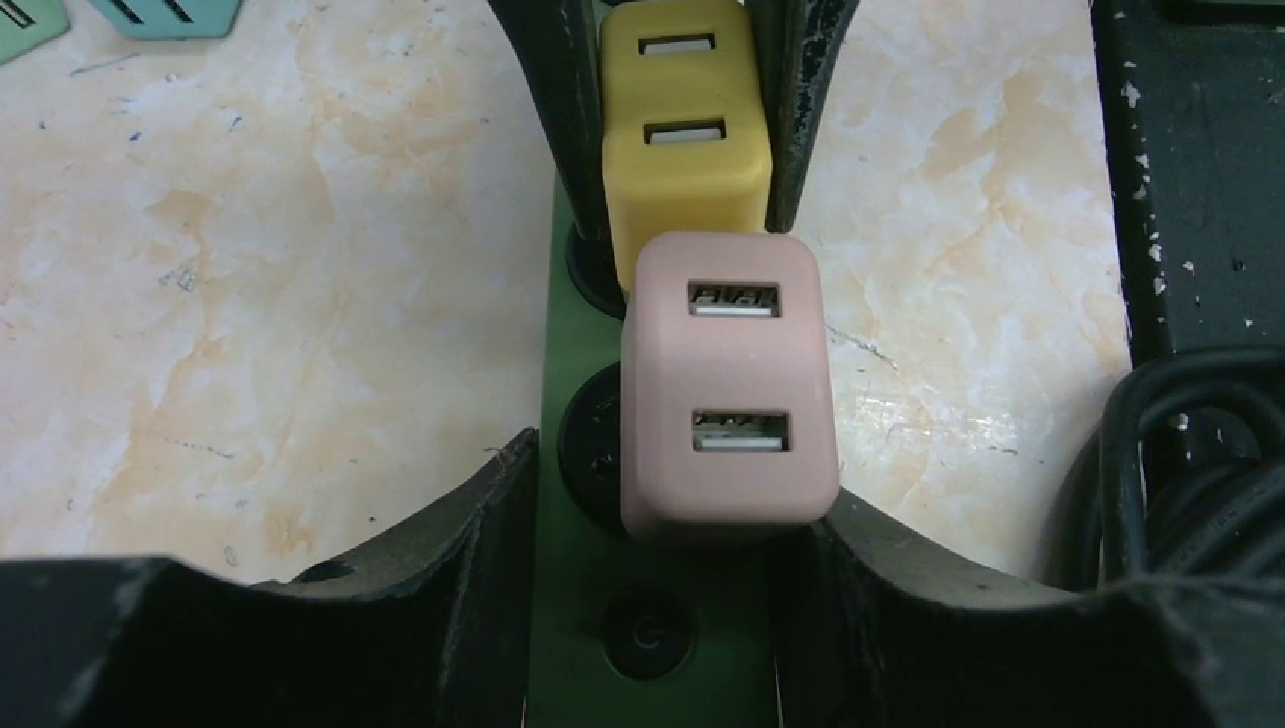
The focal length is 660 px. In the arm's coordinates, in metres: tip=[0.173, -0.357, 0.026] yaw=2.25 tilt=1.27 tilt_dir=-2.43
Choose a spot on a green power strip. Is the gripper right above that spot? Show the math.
Green power strip: pixel (715, 690)
Where the gripper would land: (653, 449)
Offset right in the picture ≈ 0.013 m
Offset up in the picture ≈ -0.049 m
Picture right, in the arm's axes = (cos(yaw), sin(yaw)) = (cos(2.25), sin(2.25)) = (-0.628, 0.778)
Picture up, in the arm's axes = (-sin(yaw), cos(yaw)) = (-0.778, -0.628)
Move = offset right · picture right + offset up · picture up = 0.013 · (-0.628, 0.778) + (-0.049) · (-0.778, -0.628) = (0.030, 0.041) m
New position = tip + move = (0.173, -0.357) + (0.030, 0.041) = (0.203, -0.316) m
Length of the move = √(0.030² + 0.041²) = 0.051 m
Lined up (within 0.02 m)? 0.051 ≥ 0.02, so no
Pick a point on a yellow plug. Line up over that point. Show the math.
Yellow plug: pixel (684, 135)
Where the gripper would land: (653, 449)
Offset right in the picture ≈ 0.012 m
Offset up in the picture ≈ 0.031 m
Picture right, in the arm's axes = (cos(yaw), sin(yaw)) = (cos(2.25), sin(2.25)) = (-0.628, 0.778)
Picture up, in the arm's axes = (-sin(yaw), cos(yaw)) = (-0.778, -0.628)
Move = offset right · picture right + offset up · picture up = 0.012 · (-0.628, 0.778) + 0.031 · (-0.778, -0.628) = (-0.032, -0.010) m
New position = tip + move = (0.173, -0.357) + (-0.032, -0.010) = (0.141, -0.367) m
Length of the move = √((-0.032)² + (-0.010)²) = 0.034 m
Lined up before moving (within 0.02 m)? 0.034 ≥ 0.02, so no
